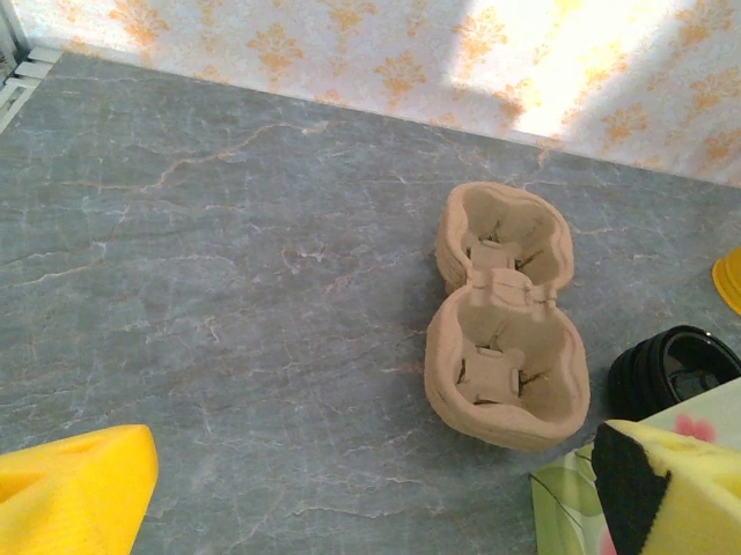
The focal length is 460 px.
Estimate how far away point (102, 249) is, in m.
0.362
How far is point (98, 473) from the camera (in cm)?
7.8
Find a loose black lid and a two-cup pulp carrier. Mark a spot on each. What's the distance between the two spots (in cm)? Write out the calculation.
Loose black lid: at (672, 368), depth: about 35.0 cm
Two-cup pulp carrier: at (506, 318), depth: about 33.0 cm
Offset across the image: about 14.2 cm
Depth offset = 35.0 - 33.0 = 2.0 cm
Distance = sqrt(offset across the image^2 + depth offset^2) = sqrt(14.2^2 + 2.0^2) = 14.3 cm
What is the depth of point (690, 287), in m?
0.472
